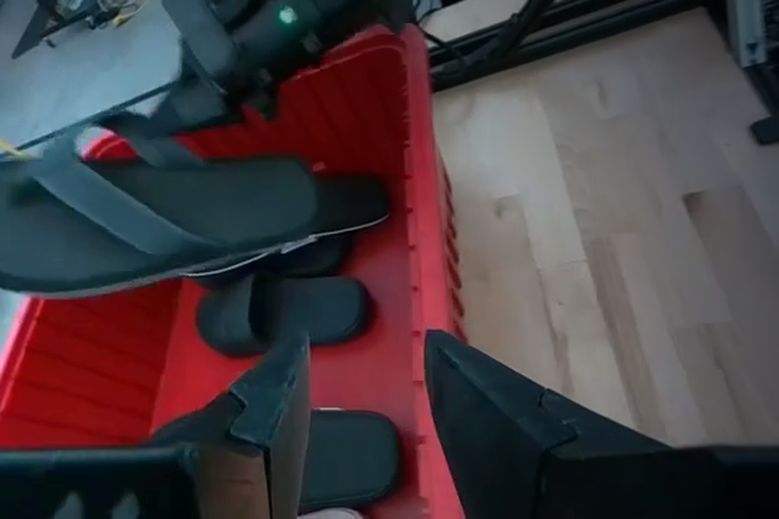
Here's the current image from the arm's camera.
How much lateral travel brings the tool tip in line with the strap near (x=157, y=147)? Estimate: 138 millimetres to the left.
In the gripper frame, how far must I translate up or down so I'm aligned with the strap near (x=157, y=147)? Moving 17 millimetres up aligns it.
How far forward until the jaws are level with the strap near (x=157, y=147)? 268 millimetres in the pointing direction.
